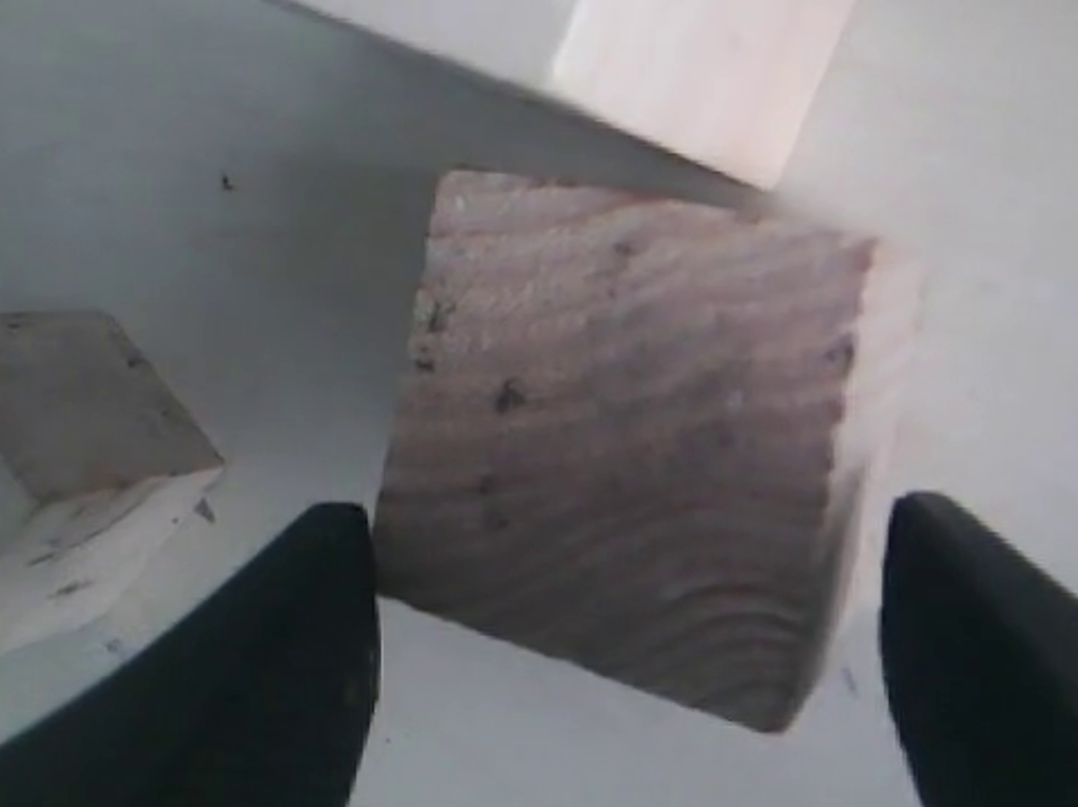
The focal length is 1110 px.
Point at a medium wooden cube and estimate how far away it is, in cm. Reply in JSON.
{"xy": [632, 454], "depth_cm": 11.3}
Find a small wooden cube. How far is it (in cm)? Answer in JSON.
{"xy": [46, 463], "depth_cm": 16.4}
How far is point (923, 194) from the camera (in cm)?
15.4
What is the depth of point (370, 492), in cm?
18.4
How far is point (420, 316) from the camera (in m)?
0.12
